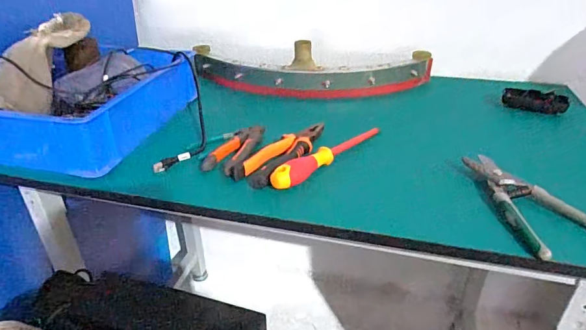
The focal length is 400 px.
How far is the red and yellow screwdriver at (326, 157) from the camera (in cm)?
60.8
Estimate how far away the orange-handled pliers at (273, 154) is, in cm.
61.3
